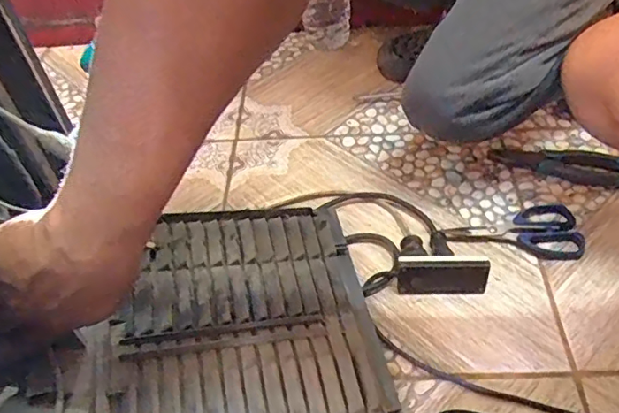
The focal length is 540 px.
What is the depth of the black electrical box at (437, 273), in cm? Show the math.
Edges: (395, 276), (489, 274)
Real size ≈ 10.6 cm
Size in pixels = √((489 - 395)² + (276 - 274)²) = 94 px
Distance = focal length · real size / size in pixels = 540 · 10.6 / 94 = 60.9 cm
